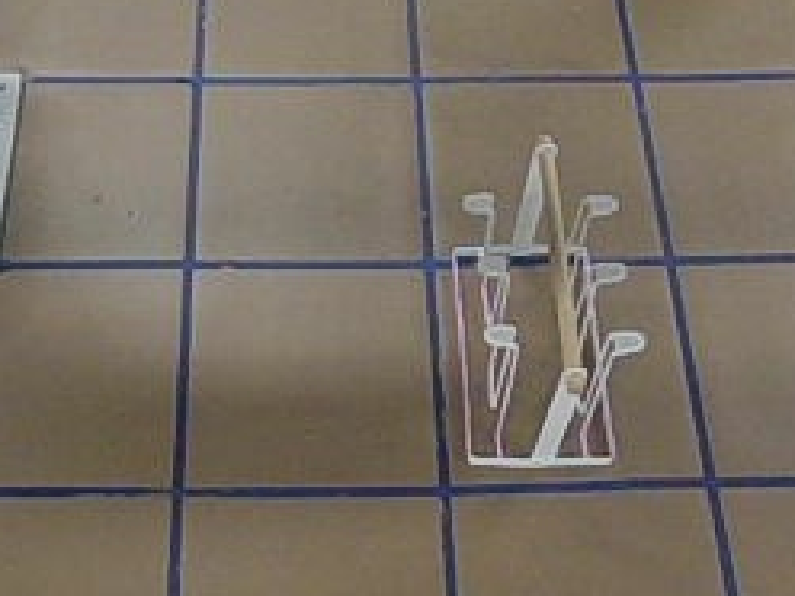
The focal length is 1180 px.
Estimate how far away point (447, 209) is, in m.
1.207
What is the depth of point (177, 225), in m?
1.203
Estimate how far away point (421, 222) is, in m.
1.201
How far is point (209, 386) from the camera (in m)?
1.113
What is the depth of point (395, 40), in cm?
132.4
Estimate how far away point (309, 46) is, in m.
1.317
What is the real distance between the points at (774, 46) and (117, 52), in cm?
72.9
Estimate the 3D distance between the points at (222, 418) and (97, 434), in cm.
11.6
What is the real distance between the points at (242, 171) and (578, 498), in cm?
47.7
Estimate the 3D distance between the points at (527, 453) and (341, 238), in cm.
28.8
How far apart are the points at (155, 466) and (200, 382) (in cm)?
9.3
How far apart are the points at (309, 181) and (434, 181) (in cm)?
13.0
